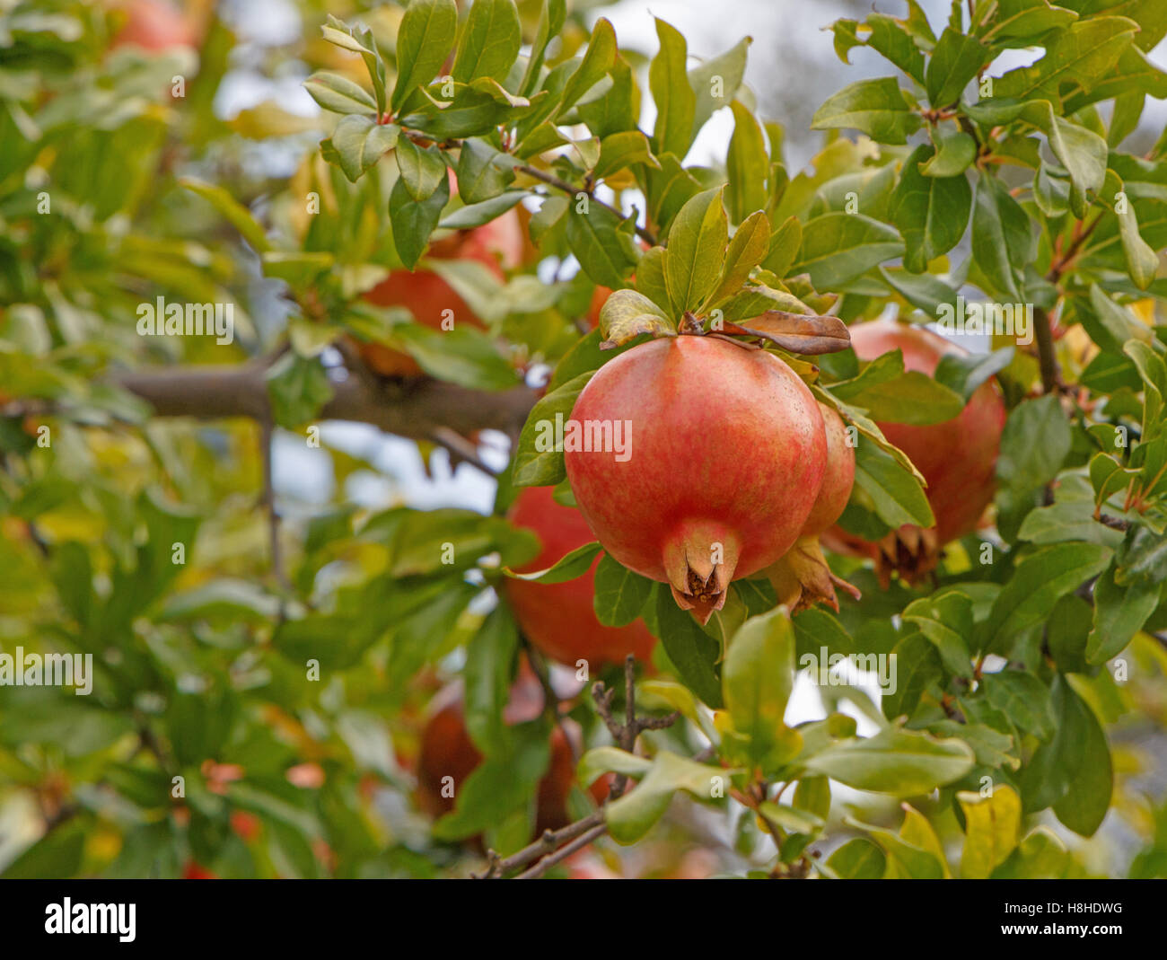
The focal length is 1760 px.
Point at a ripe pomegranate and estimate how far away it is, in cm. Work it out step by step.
Pixel: (697, 463)
Endpoints: (688, 335), (706, 620)
Size in pixels = √((706 − 688)² + (620 − 335)²) = 286 px
Real size ≈ 8.7 cm
Distance from the camera = focal length × real size ÷ size in pixels = 1760 × 8.7 ÷ 286 = 53.5 cm
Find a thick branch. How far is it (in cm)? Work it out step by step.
Pixel: (346, 403)
Endpoints: (111, 379), (524, 414)
Size in pixels = √((524 − 111)² + (414 − 379)²) = 414 px
Real size ≈ 22.0 cm
Distance from the camera = focal length × real size ÷ size in pixels = 1760 × 22.0 ÷ 414 = 93.5 cm
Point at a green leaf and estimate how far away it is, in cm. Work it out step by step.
Pixel: (894, 761)
Endpoints: (806, 762), (972, 761)
Size in pixels = √((972 − 806)² + (762 − 761)²) = 166 px
Real size ≈ 5.1 cm
Distance from the camera = focal length × real size ÷ size in pixels = 1760 × 5.1 ÷ 166 = 54.1 cm
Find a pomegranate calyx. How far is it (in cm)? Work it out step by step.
Pixel: (806, 578)
Endpoints: (777, 560), (856, 599)
Size in pixels = √((856 − 777)² + (599 − 560)²) = 88 px
Real size ≈ 3.0 cm
Distance from the camera = focal length × real size ÷ size in pixels = 1760 × 3.0 ÷ 88 = 60.0 cm
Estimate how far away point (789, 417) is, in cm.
53.7
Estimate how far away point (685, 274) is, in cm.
56.1
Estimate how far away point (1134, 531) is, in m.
0.630
